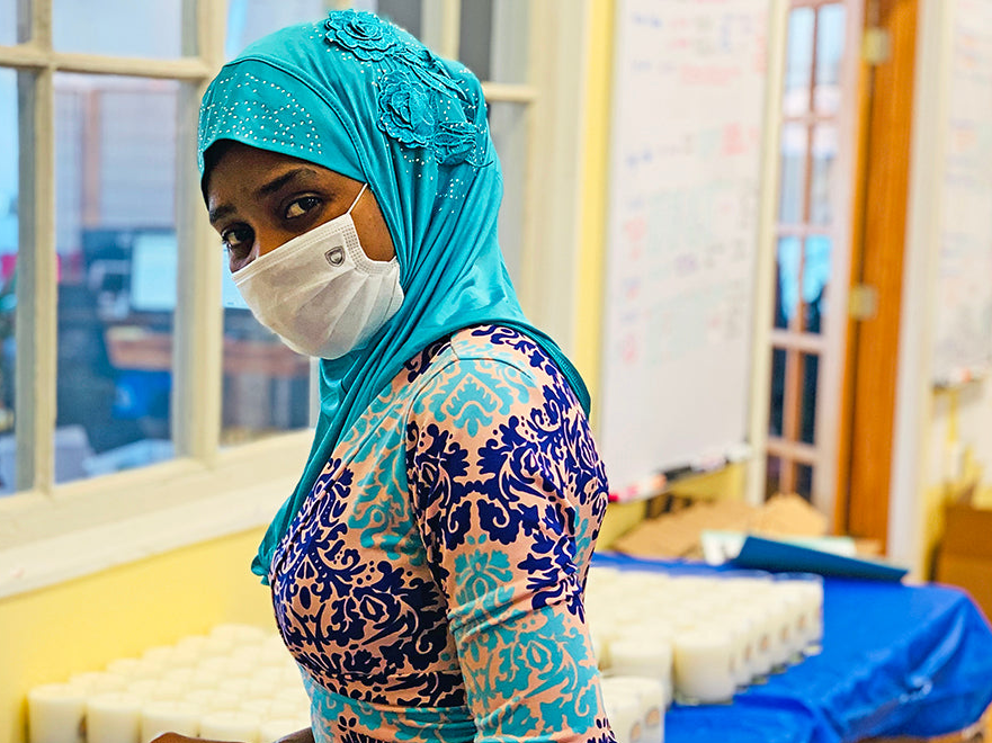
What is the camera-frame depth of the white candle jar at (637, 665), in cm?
227.9
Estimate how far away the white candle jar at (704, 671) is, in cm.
233.0
